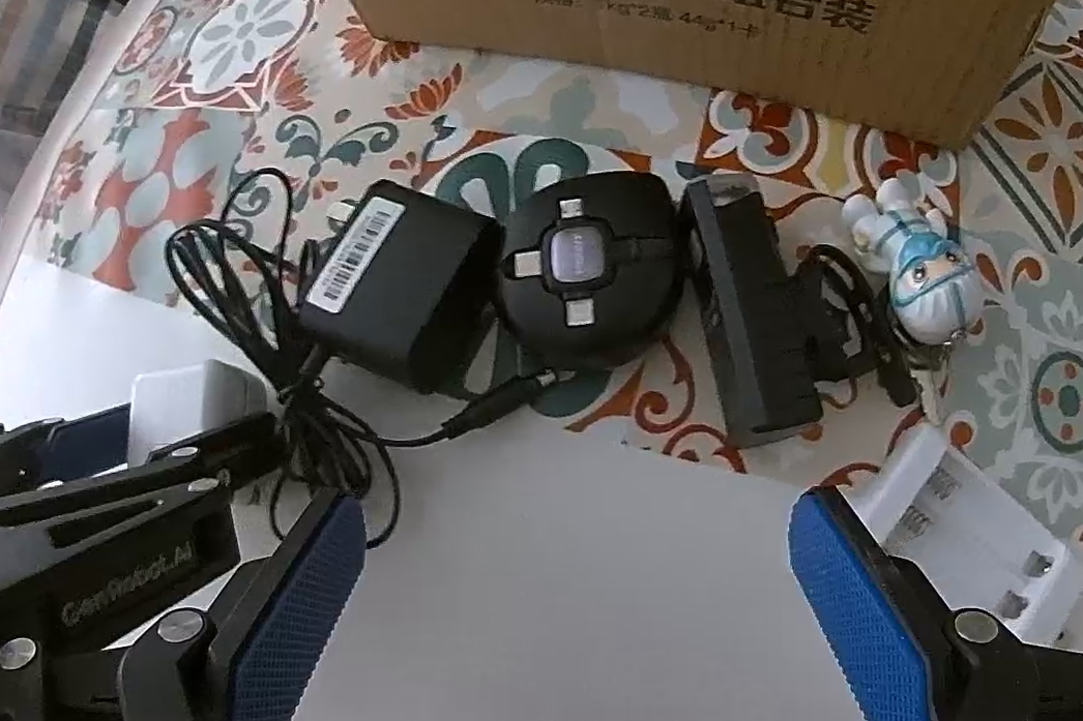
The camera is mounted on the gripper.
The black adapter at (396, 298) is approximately 50 millimeters in width.
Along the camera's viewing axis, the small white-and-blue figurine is 145 millimeters out.
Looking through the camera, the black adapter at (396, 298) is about 166 millimeters away.
